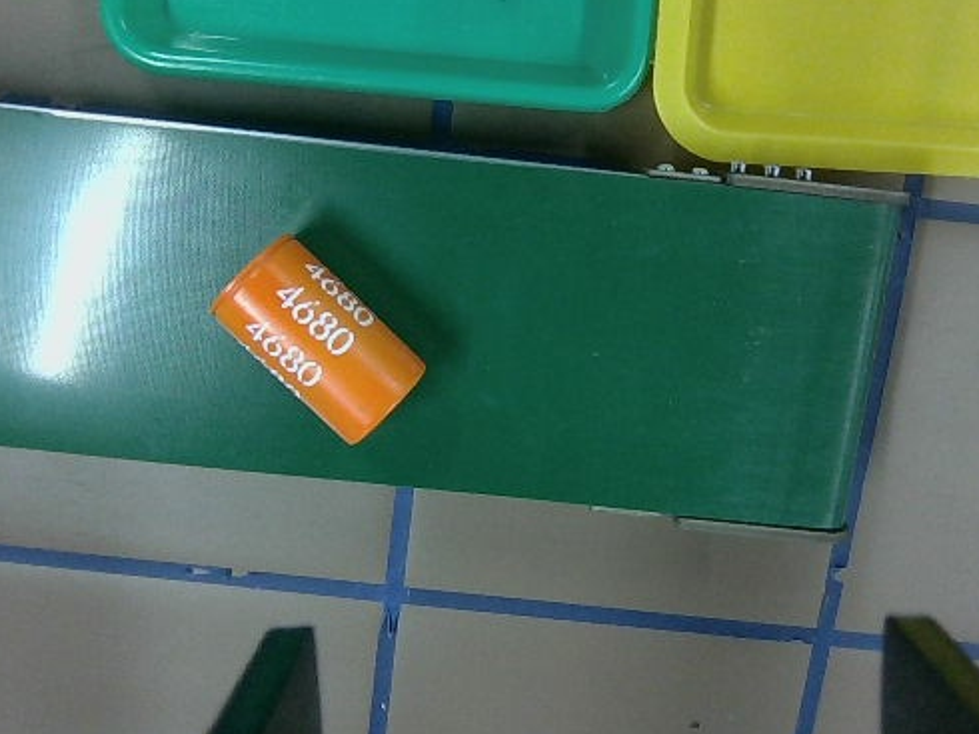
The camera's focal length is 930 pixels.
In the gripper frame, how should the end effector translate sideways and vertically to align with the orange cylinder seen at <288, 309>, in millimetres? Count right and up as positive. [-110, 33]
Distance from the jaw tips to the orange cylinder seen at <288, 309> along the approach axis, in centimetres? 22.6
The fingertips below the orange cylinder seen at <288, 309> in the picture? yes
